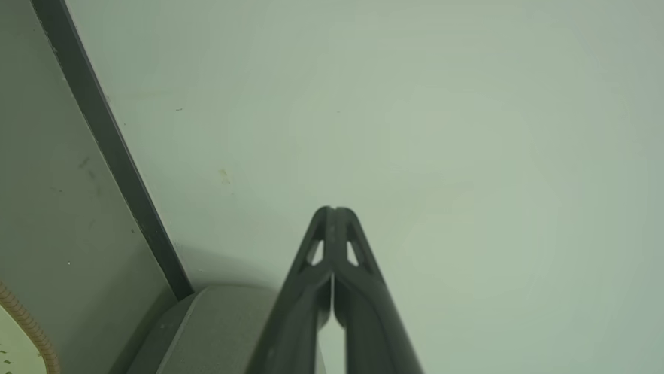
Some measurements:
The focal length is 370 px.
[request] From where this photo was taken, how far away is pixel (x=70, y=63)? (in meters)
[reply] About 0.558 meters.
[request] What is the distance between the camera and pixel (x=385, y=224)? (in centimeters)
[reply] About 67.8 centimeters.
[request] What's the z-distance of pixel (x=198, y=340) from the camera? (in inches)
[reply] About 25.4 inches.
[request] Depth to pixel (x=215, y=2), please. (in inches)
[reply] About 20.0 inches.
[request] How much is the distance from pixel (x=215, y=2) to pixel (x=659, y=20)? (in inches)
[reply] About 23.0 inches.
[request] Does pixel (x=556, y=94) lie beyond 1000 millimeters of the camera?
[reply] No.
